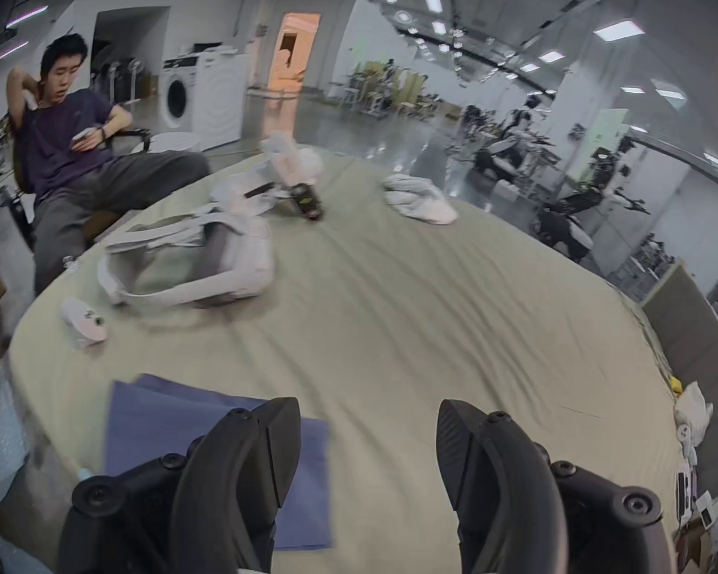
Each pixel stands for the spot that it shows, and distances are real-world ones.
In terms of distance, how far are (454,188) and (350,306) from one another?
272.7 cm

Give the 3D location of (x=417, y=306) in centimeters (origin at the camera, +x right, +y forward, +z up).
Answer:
(10.1, 44.6, -3.3)

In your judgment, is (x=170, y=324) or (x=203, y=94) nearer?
(x=170, y=324)

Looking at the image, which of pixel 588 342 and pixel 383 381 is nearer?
pixel 383 381

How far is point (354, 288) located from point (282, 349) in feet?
0.542

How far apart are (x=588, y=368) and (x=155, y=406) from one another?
79.8cm

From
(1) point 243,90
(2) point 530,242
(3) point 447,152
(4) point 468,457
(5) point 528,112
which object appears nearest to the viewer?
(4) point 468,457

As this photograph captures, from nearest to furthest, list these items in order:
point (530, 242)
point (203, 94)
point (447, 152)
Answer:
1. point (530, 242)
2. point (203, 94)
3. point (447, 152)

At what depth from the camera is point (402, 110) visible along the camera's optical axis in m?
5.406

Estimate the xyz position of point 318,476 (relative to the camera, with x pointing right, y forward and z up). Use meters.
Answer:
(-0.045, 0.228, -0.197)

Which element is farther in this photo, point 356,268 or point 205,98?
point 205,98

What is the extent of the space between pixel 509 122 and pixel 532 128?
0.357m

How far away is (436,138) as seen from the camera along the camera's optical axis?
4611 millimetres

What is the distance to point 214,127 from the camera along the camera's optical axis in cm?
171.5

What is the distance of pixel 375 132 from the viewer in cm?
374.0

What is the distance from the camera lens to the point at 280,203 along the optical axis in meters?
0.571

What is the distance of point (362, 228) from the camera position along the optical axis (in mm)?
584

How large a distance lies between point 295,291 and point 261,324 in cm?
8.2

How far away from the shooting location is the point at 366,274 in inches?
18.64

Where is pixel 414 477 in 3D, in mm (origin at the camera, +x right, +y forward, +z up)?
(61, 245, -217)

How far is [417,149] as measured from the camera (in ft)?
11.654

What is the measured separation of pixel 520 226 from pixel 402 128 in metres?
3.381

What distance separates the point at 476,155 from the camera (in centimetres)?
344.3
